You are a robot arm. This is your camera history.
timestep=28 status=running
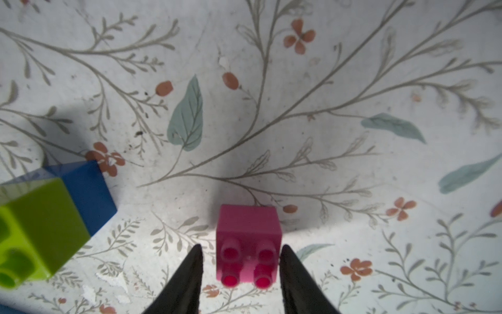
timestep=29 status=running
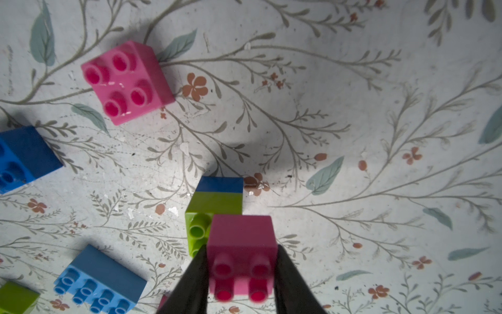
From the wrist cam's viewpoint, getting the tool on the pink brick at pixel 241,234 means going up.
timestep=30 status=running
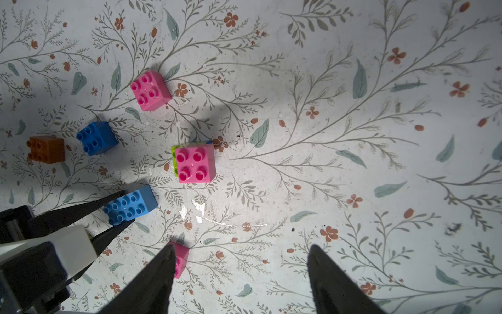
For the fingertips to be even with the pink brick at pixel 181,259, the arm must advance 3 inches.
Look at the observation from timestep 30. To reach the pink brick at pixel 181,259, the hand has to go left.
